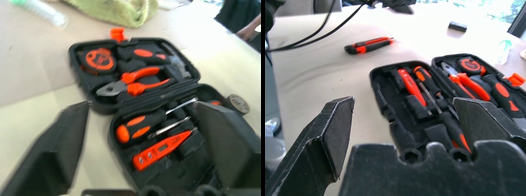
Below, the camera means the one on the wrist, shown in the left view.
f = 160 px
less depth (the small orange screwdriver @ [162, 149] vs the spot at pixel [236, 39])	The small orange screwdriver @ [162, 149]
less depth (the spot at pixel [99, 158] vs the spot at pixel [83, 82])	The spot at pixel [99, 158]
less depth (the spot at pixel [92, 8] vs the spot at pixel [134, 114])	The spot at pixel [134, 114]
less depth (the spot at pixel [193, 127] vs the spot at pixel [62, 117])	The spot at pixel [62, 117]
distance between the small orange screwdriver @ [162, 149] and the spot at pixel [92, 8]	344 mm
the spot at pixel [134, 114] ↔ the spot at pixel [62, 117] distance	152 mm
